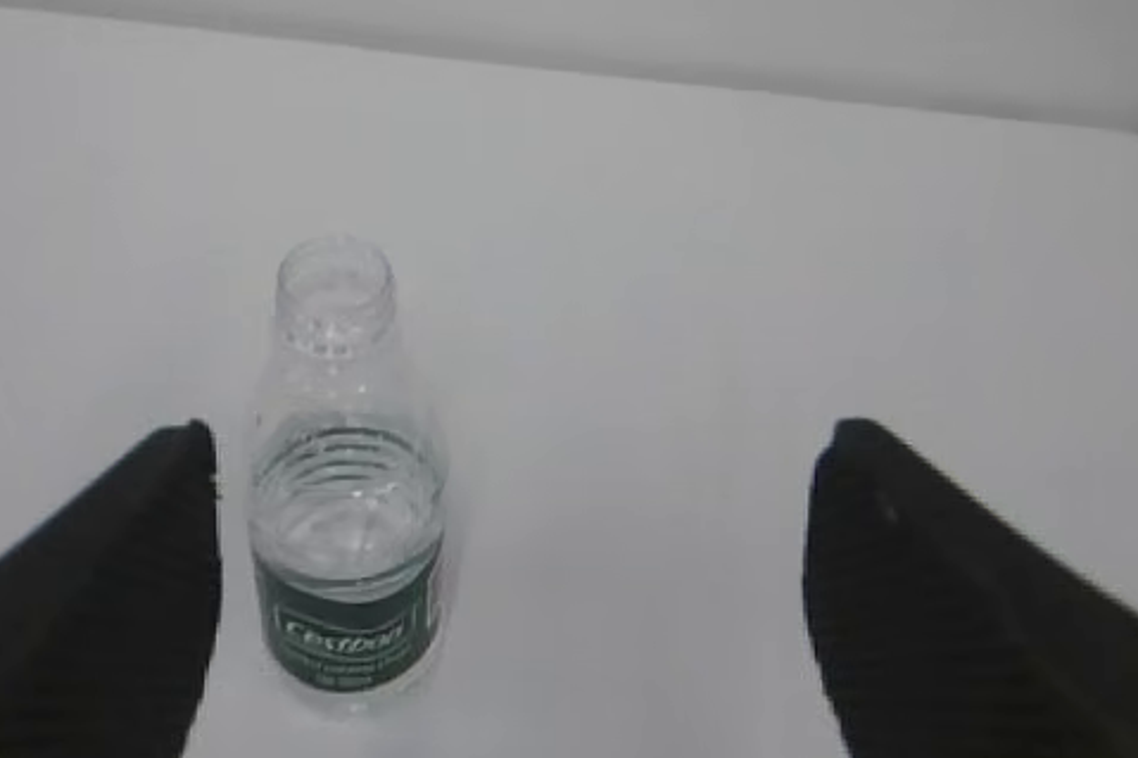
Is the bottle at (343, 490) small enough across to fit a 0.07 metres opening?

Yes

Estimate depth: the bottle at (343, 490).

313 millimetres

